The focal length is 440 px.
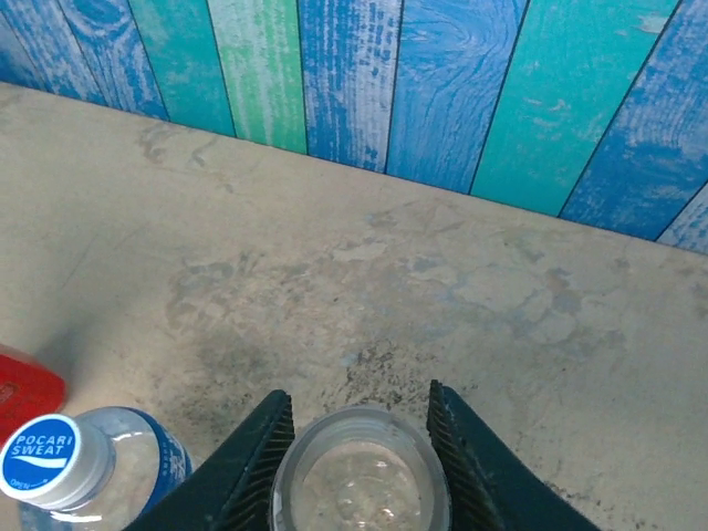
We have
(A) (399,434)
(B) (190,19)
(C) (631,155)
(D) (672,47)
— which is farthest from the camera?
(B) (190,19)

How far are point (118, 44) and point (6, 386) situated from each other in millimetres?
388

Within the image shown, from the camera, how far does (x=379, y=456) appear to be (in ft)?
0.264

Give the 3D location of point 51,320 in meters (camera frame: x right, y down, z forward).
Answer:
(-0.259, 0.049, 0.367)

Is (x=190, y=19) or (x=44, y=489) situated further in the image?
(x=190, y=19)

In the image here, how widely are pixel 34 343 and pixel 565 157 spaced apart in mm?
492

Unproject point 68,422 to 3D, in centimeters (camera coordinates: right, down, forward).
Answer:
(-11.0, 6.1, 16.5)

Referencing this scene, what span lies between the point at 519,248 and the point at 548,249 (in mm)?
27

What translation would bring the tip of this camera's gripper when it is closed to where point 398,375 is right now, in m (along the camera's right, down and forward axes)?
(0.034, 0.056, 0.245)

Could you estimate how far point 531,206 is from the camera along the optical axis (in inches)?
17.93

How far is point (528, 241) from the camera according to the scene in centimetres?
41.6

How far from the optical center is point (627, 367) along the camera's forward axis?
34.4 cm

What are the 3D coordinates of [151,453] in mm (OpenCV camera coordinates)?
(-93, 87, 196)

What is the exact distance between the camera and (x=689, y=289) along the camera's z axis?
38.6 cm

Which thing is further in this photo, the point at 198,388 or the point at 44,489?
the point at 198,388

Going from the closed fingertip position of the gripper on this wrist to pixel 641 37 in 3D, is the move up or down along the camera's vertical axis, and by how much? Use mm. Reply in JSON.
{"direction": "up", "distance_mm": 196}

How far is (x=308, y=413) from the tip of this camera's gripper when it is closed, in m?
0.244

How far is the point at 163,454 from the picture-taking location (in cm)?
20.2

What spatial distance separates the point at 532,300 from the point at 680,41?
217 mm

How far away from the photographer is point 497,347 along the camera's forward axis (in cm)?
35.4

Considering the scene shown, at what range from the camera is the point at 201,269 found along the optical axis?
0.398m

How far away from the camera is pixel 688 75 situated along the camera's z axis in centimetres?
31.8

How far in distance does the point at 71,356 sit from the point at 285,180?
0.254m

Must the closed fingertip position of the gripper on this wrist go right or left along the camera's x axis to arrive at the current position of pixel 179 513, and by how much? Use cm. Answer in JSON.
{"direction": "left", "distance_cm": 2.3}

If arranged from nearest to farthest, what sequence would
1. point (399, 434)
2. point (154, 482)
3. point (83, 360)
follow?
point (399, 434) < point (154, 482) < point (83, 360)

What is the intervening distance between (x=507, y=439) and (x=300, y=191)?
0.298 metres

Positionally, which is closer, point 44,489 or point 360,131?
point 44,489
